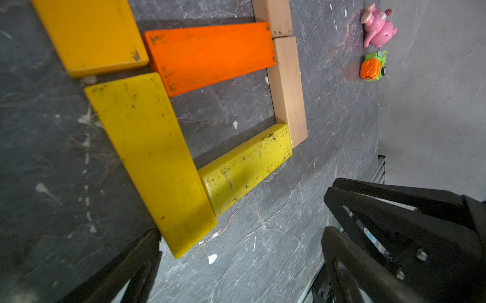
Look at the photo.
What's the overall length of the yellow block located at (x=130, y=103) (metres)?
0.088
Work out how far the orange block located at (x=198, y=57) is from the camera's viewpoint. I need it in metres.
0.094
